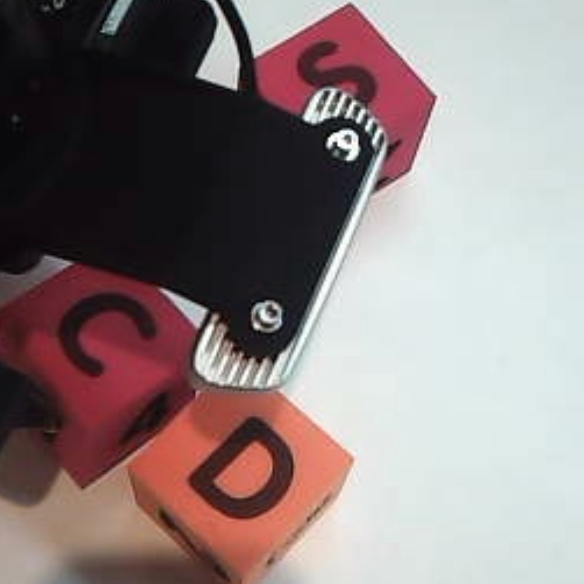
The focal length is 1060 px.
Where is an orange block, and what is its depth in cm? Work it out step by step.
Pixel: (240, 473)
Endpoints: (180, 417), (300, 534)
Span in the image = √((300 - 180)² + (534 - 417)²) = 168 px
Physical span ≈ 5.2 cm
Distance = focal length × physical span / span in the image = 1060 × 5.2 / 168 = 32.8 cm
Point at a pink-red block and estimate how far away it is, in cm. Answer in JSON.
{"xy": [338, 52], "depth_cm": 38.0}
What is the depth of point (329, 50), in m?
0.380
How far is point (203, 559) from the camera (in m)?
0.346
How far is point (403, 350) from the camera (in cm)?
39.4
